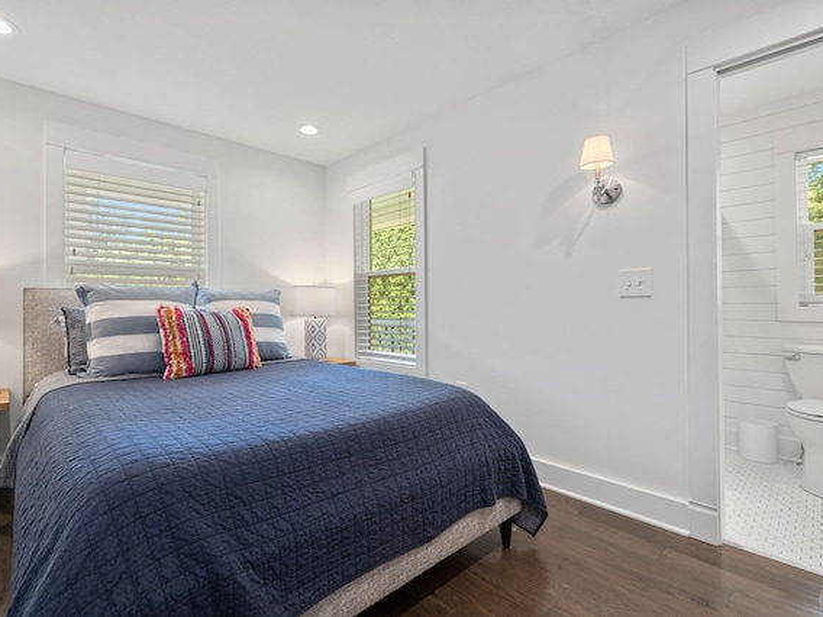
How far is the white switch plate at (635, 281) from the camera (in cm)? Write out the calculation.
Opposite edges: (618, 282), (652, 282)
True span ≈ 16.7 cm
Apparent span = 652 - 618 = 34 px
Focal length ≈ 430 px
Distance = focal length · true span / apparent span = 430 · 16.7 / 34 = 211.2 cm
